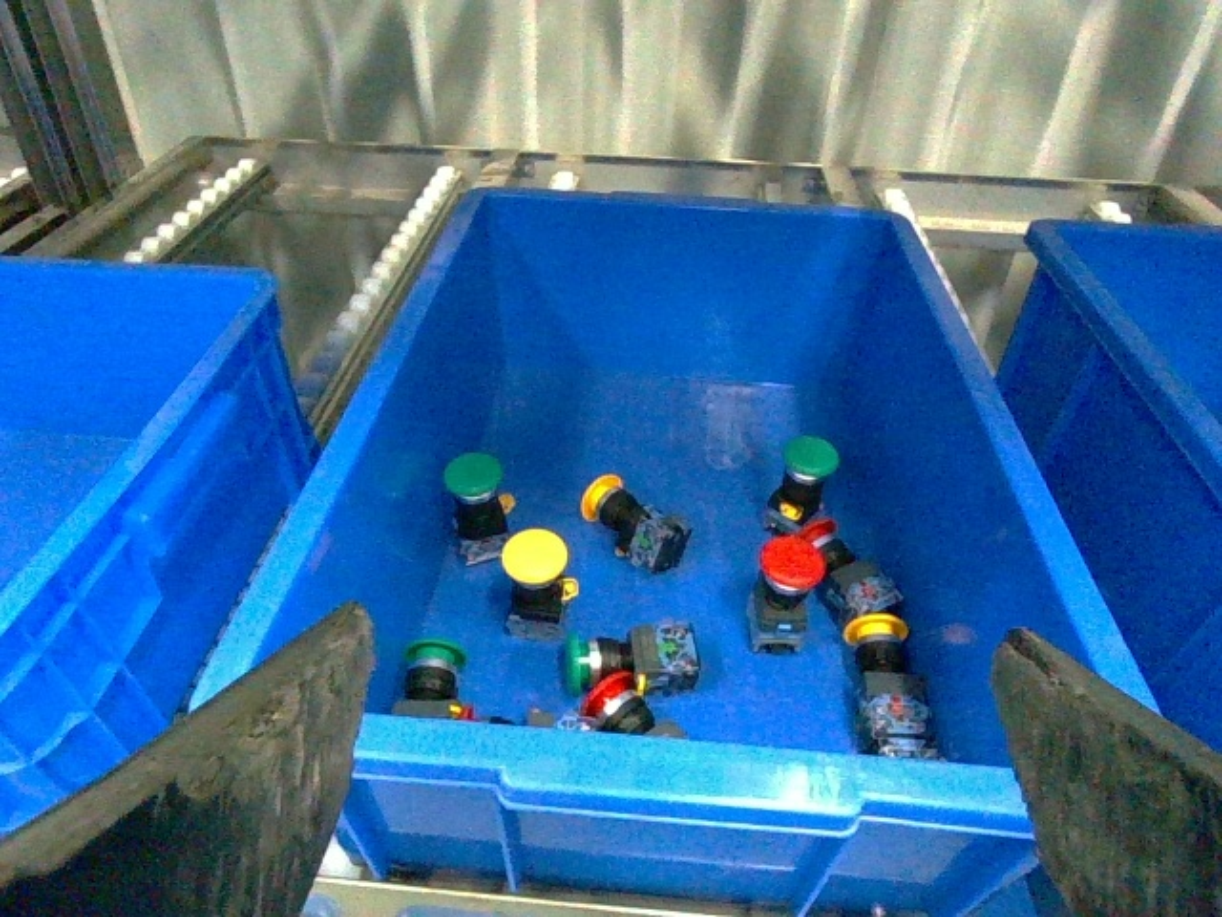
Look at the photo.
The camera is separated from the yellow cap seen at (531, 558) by 448 millimetres.
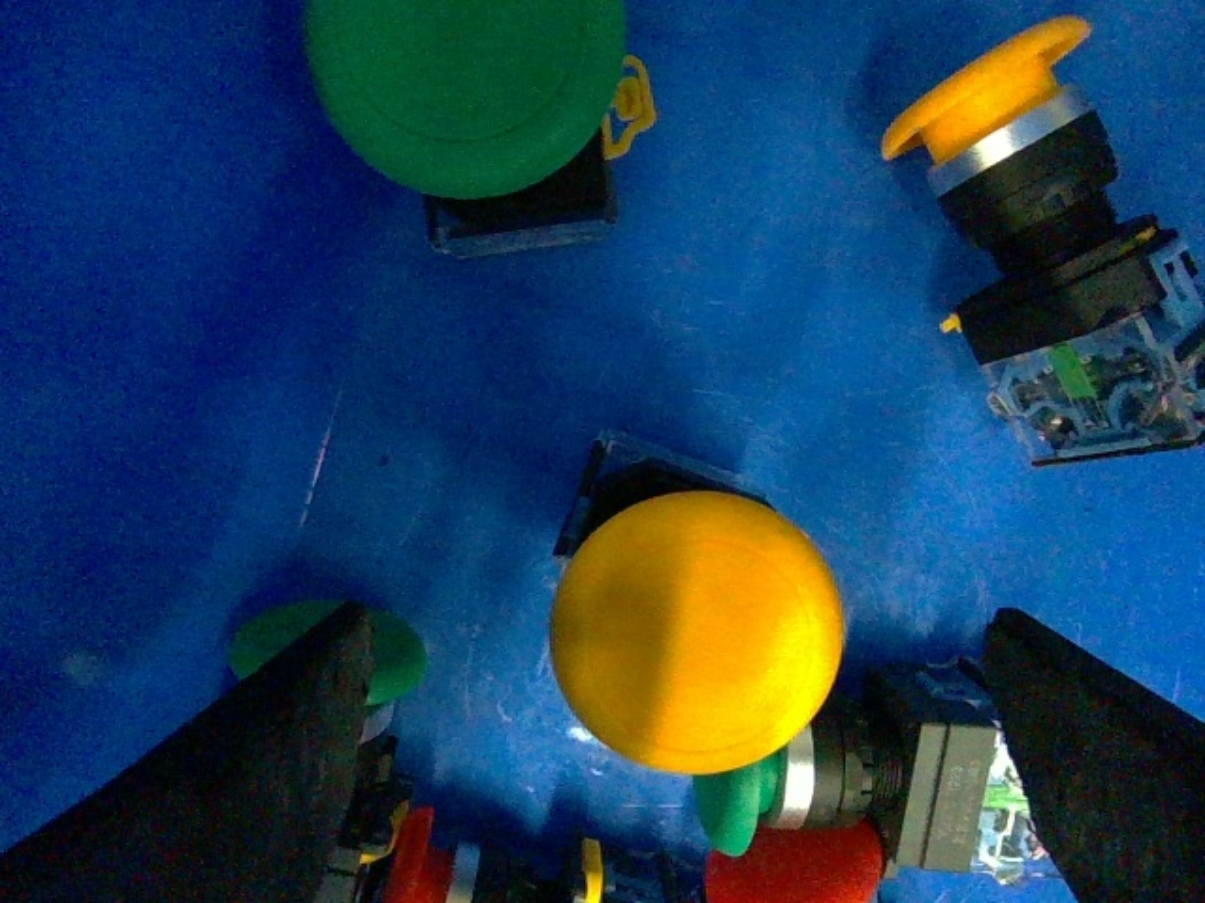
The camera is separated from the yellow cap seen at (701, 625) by 94 millimetres.
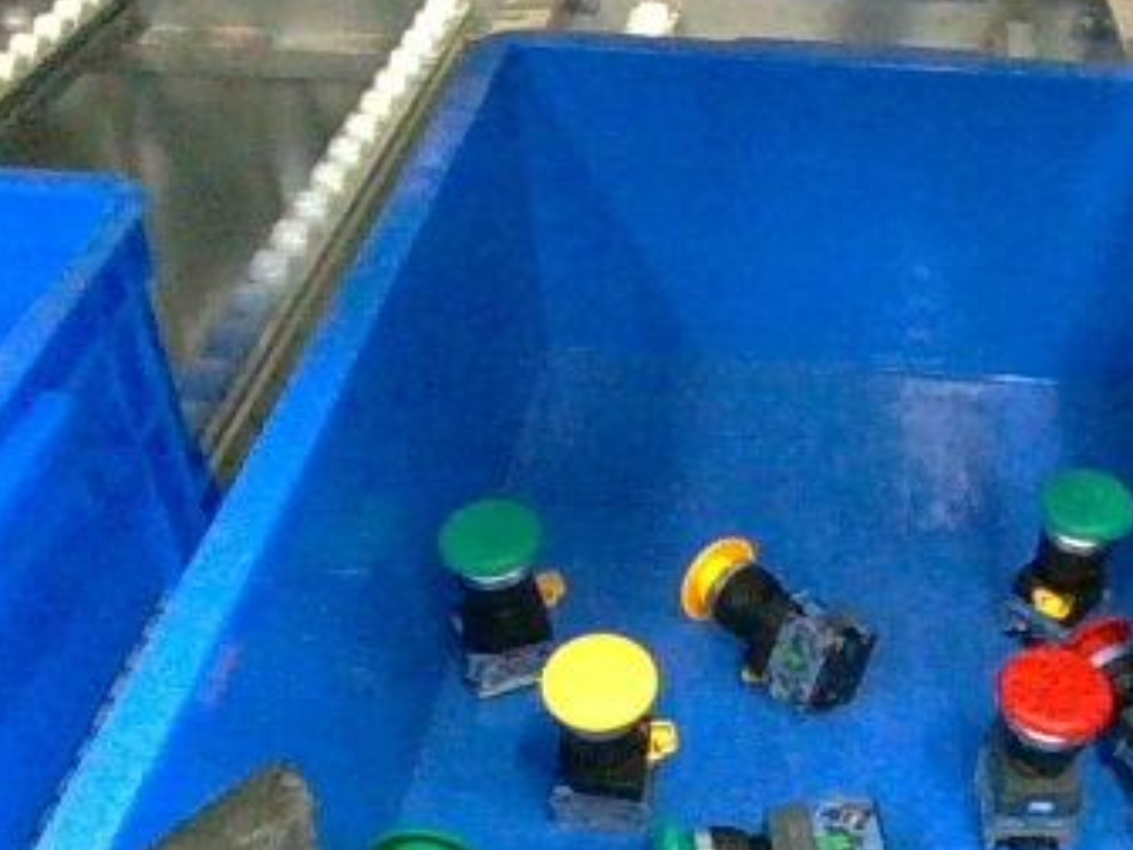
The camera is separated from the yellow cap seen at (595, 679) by 450 millimetres.
